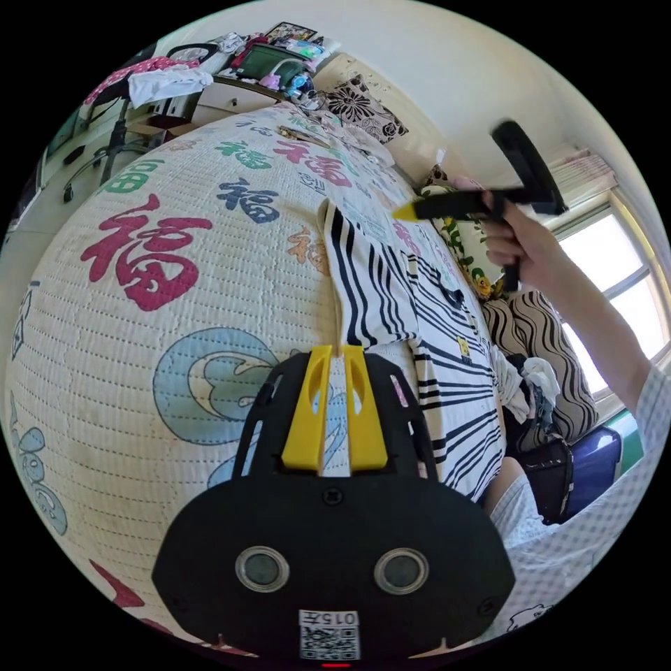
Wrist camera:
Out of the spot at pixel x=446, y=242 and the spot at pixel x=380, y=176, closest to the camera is the spot at pixel x=380, y=176.
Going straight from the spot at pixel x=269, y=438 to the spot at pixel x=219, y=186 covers 0.309 m.
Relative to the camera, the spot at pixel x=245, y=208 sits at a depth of 0.203 m.
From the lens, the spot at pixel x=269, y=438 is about 0.068 m away.
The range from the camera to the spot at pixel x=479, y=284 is 1.182 m.
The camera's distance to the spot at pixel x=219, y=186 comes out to 0.186 m.
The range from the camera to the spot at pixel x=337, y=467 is 0.170 m.
